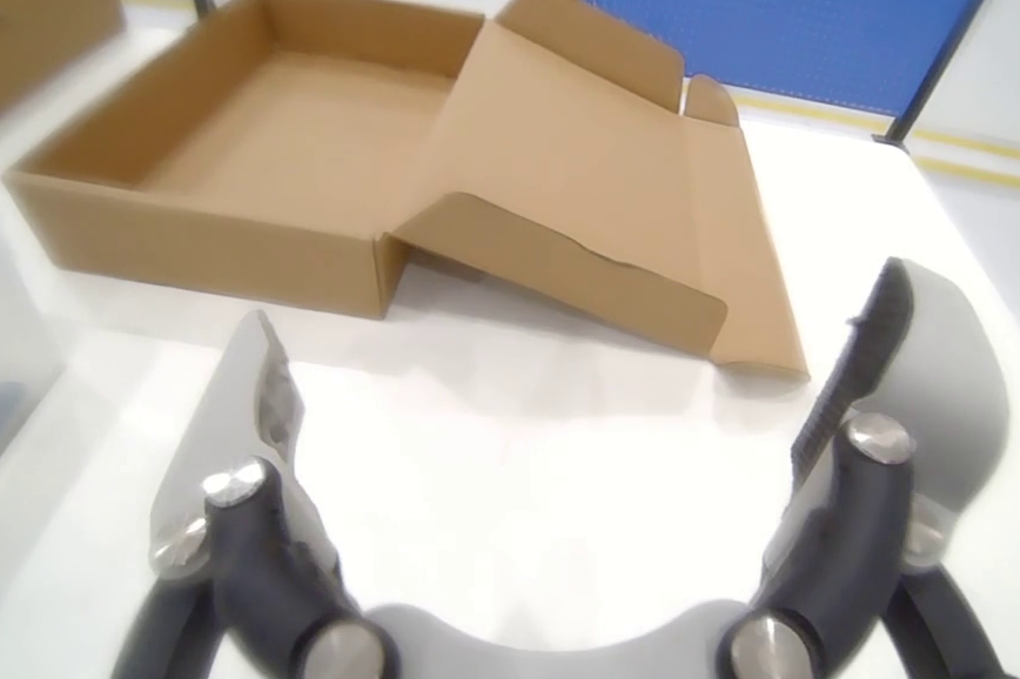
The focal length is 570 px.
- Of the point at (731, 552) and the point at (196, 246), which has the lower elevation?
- the point at (731, 552)
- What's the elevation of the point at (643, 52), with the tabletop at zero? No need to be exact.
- 6 centimeters
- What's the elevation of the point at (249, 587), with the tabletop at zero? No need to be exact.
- 19 centimeters
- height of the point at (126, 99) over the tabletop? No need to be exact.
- 5 centimeters
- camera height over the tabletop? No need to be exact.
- 27 centimeters
